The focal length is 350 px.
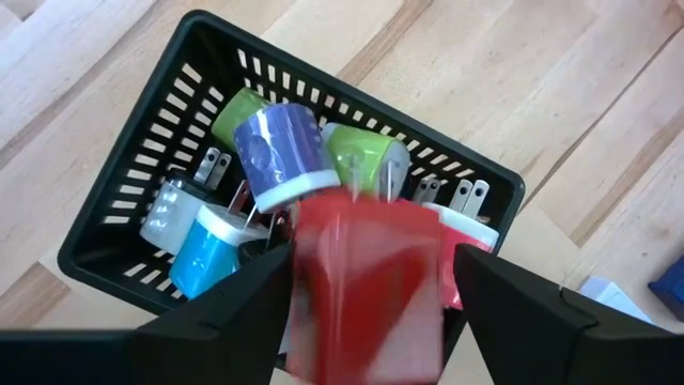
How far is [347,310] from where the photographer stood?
9.2 centimetres

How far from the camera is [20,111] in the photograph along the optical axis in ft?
0.57

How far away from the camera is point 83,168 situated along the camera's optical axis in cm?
17.7

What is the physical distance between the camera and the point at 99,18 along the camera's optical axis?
0.18m

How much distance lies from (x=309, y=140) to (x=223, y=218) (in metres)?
0.05

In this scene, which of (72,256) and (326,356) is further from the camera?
(72,256)

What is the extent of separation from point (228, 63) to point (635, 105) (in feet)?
0.78

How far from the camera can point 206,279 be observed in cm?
13.3

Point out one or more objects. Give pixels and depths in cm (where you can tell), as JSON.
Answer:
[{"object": "red block", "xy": [369, 273], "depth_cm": 9.4}, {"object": "black mesh tray", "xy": [139, 193]}]

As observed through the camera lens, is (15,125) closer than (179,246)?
No

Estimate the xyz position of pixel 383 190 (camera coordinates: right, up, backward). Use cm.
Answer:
(1.5, 0.2, -14.0)

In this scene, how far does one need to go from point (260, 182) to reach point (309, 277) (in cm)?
4.4

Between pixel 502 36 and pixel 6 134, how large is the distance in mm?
272

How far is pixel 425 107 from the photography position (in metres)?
0.20

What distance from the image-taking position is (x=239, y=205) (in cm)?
16.0

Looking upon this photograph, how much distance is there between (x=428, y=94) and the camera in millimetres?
196

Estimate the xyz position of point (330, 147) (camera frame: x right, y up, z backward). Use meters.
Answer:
(-0.006, 0.021, -0.145)

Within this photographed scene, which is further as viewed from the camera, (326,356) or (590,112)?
(590,112)
